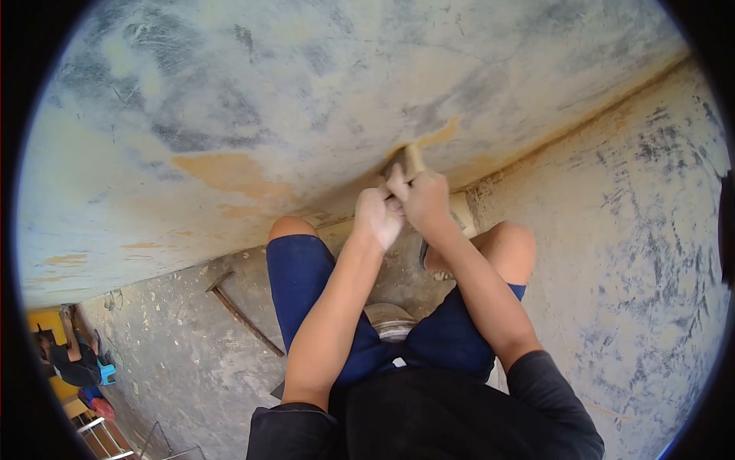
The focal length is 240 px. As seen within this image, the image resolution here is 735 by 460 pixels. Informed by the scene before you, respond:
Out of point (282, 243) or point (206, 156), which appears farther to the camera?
point (282, 243)

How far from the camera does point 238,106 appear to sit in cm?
13.1

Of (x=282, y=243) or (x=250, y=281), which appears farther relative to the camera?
(x=250, y=281)

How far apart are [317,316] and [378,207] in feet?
0.597

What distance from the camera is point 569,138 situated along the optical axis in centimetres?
34.9

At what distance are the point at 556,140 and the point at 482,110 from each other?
0.313 meters

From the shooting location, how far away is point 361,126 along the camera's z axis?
22.6 cm

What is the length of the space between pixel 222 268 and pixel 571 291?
4.012 ft

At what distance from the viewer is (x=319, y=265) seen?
359 millimetres

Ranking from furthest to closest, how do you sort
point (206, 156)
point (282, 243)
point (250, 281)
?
point (250, 281), point (282, 243), point (206, 156)

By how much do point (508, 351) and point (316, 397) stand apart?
308mm

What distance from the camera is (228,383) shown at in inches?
30.80

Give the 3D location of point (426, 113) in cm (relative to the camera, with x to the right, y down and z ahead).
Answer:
(5.2, -12.5, 22.7)

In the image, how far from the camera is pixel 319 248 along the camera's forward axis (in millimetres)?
370

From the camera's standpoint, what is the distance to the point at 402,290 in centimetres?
88.9

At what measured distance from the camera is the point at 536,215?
53.5 centimetres

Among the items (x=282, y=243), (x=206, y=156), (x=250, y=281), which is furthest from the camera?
(x=250, y=281)

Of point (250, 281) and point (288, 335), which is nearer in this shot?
point (288, 335)

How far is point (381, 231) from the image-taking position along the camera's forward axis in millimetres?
347

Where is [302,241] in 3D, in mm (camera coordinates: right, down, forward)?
(-116, 17, 354)

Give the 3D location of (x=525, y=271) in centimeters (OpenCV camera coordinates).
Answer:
(27.2, 7.5, 36.8)

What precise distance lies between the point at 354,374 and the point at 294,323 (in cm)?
14.3

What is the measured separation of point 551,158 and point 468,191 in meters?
0.443
